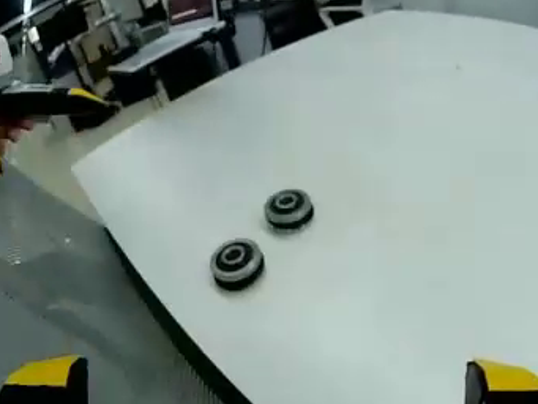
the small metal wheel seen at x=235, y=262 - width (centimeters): 4.0
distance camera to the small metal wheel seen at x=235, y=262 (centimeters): 24.8
